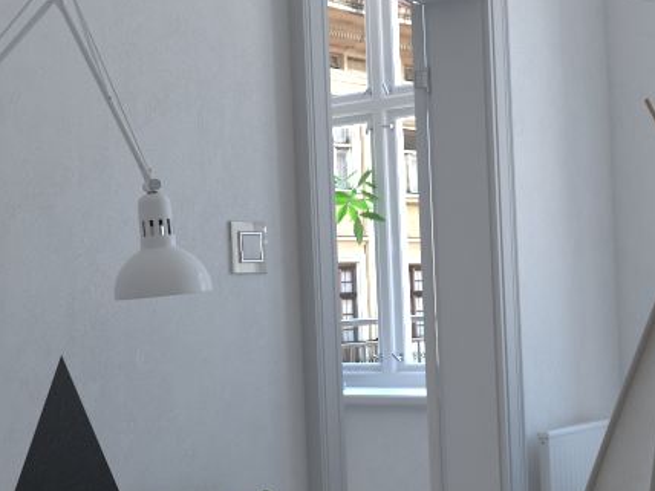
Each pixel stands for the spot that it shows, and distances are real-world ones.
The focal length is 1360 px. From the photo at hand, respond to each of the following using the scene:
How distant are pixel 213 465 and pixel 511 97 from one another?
1627 mm

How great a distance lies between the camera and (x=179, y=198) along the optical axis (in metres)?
3.24

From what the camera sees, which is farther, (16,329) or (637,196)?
(637,196)

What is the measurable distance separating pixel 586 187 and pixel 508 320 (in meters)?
0.74

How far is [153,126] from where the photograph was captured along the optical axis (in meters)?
3.20

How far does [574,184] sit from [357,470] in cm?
167

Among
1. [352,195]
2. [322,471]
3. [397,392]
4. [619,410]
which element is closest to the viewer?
[322,471]

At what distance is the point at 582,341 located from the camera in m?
4.58

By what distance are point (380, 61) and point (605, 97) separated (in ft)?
4.53

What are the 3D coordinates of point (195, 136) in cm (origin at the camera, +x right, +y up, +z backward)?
(-31, 26, -329)

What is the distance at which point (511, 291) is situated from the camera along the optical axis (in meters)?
4.19

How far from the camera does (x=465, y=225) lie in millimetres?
4219

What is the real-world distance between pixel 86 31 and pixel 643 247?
2.50 m

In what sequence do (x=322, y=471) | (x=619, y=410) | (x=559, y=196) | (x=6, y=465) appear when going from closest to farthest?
(x=6, y=465) < (x=322, y=471) < (x=619, y=410) < (x=559, y=196)

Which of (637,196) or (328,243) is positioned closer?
(328,243)

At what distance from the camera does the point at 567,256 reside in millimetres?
4537

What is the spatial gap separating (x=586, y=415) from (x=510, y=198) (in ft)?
2.89

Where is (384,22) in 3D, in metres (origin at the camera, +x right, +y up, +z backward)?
(0.25, 0.97, -5.93)

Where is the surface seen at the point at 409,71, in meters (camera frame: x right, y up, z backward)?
(0.36, 0.75, -5.87)

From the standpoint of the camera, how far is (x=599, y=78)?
476cm

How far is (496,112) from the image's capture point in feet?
13.7

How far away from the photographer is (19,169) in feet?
9.56

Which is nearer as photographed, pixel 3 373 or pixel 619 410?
pixel 3 373
